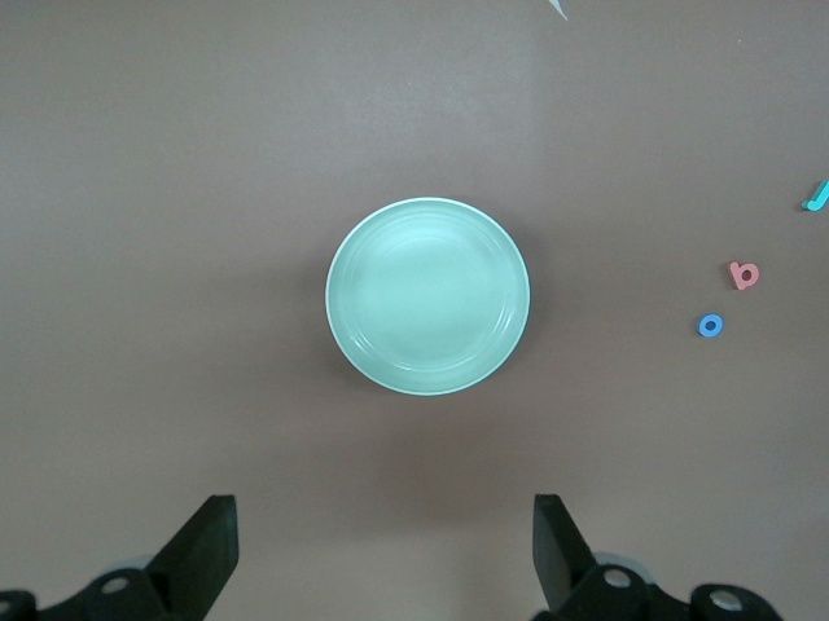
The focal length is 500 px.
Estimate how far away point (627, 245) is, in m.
0.503
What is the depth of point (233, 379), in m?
0.532
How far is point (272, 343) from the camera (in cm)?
52.2
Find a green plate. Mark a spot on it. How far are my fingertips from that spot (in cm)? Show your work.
Where the fingertips would meet: at (387, 505), depth: about 16.4 cm
Green plate: at (428, 290), depth: about 50.7 cm
Ahead = object depth - fingertip depth = 50.7 - 16.4 = 34.3 cm
Right of the fingertips: about 2.0 cm
Down from the fingertips: about -8.8 cm
Total distance = sqrt(ahead^2 + right^2 + down^2) = sqrt(34.3^2 + 2.0^2 + (-8.8)^2) = 35.5 cm
